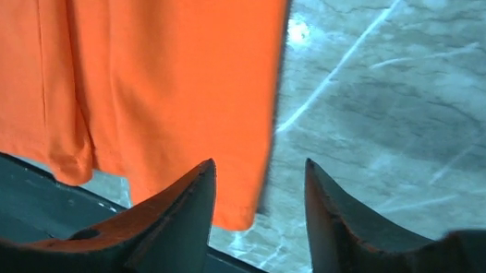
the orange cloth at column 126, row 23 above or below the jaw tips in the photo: above
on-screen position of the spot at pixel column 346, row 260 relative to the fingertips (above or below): below
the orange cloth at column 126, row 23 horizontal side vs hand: left
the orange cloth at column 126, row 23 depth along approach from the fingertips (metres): 0.08
